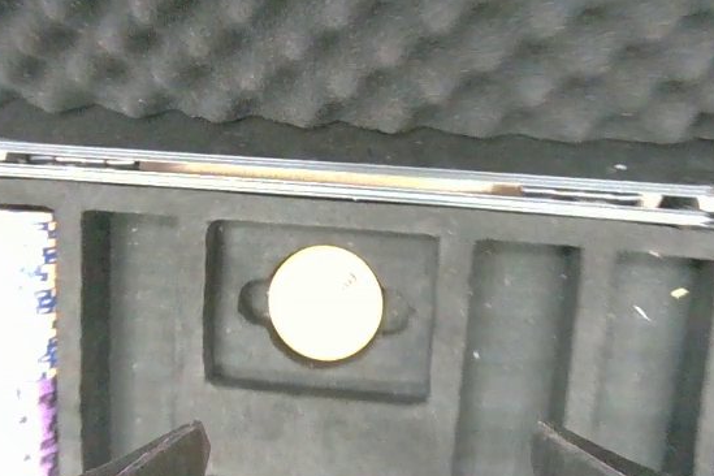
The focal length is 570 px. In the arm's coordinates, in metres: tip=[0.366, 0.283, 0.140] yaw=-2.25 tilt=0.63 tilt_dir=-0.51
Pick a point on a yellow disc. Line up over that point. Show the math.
Yellow disc: pixel (327, 291)
Where the gripper would land: (394, 355)
Offset right in the image ≈ -0.028 m
Offset up in the image ≈ 0.026 m
Image right, in the arm's axes = (cos(yaw), sin(yaw)) = (cos(-2.25), sin(-2.25)) = (-0.628, -0.778)
Image up, in the arm's axes = (-sin(yaw), cos(yaw)) = (0.778, -0.628)
Move = offset right × image right + offset up × image up = -0.028 × (-0.628, -0.778) + 0.026 × (0.778, -0.628) = (0.038, 0.005) m
New position = tip + move = (0.366, 0.283) + (0.038, 0.005) = (0.404, 0.288) m
Distance to move = √(0.038² + 0.005²) = 0.038 m
Already lined up (within 0.02 m)? 0.038 ≥ 0.02, so no
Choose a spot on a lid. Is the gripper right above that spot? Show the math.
Lid: pixel (671, 85)
Where the gripper would land: (394, 355)
Offset right in the image ≈ 0.096 m
Offset up in the image ≈ 0.101 m
Image right, in the arm's axes = (cos(yaw), sin(yaw)) = (cos(-2.25), sin(-2.25)) = (-0.628, -0.778)
Image up, in the arm's axes = (-sin(yaw), cos(yaw)) = (0.778, -0.628)
Move = offset right × image right + offset up × image up = 0.096 × (-0.628, -0.778) + 0.101 × (0.778, -0.628) = (0.018, -0.138) m
New position = tip + move = (0.366, 0.283) + (0.018, -0.138) = (0.384, 0.145) m
Distance to move = √(0.018² + (-0.138)²) = 0.139 m
Lined up (within 0.02 m)? 0.139 ≥ 0.02, so no
